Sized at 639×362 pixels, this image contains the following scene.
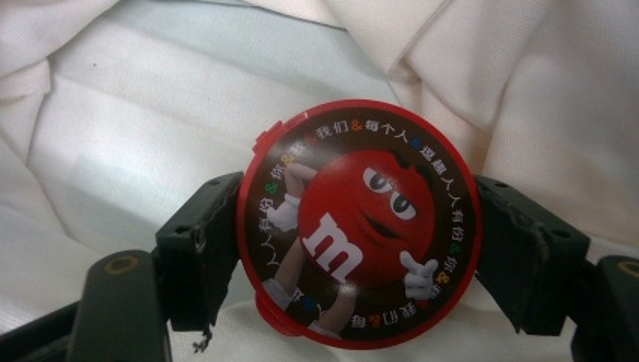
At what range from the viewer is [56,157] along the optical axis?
0.153 meters

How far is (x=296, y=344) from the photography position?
102 millimetres

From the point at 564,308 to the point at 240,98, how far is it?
14.8 cm

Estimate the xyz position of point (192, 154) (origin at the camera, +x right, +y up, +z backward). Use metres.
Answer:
(-0.061, 0.013, -0.158)

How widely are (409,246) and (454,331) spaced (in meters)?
0.044

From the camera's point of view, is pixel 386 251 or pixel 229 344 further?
pixel 229 344

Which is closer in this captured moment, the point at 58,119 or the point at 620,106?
the point at 620,106

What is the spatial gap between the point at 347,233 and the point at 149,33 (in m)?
0.151

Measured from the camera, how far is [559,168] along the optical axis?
105mm

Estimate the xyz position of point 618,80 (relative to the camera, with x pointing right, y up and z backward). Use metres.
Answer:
(0.084, 0.028, -0.091)

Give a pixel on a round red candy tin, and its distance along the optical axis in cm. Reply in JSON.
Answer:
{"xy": [357, 227], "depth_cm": 8.3}

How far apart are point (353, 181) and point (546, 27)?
3.01 inches

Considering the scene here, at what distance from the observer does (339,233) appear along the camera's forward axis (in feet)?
0.273

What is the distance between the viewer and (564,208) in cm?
10.5

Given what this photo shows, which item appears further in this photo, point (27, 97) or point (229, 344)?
point (27, 97)

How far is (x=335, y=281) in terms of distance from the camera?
0.269 feet

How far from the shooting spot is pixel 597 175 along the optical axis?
0.099m

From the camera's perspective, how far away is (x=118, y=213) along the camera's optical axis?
15.1 centimetres
